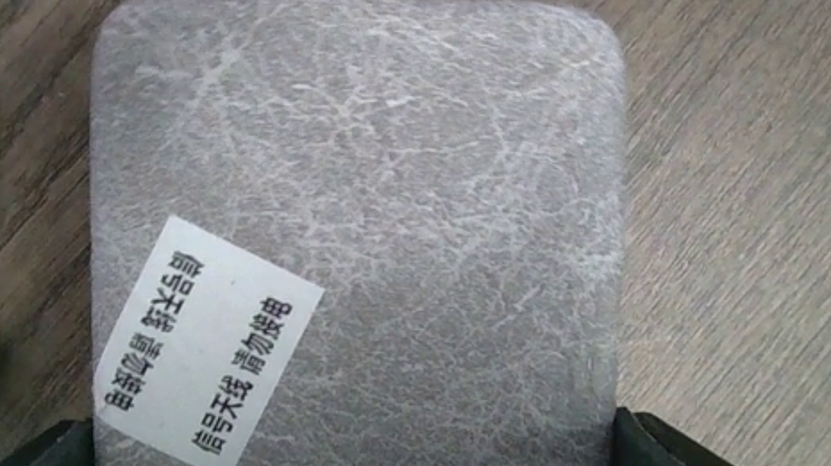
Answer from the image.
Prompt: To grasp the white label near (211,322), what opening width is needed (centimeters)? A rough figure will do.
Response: ~2 centimeters.

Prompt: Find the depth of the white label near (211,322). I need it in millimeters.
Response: ~82 millimeters.

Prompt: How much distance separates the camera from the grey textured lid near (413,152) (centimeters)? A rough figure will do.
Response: ~8 centimeters.

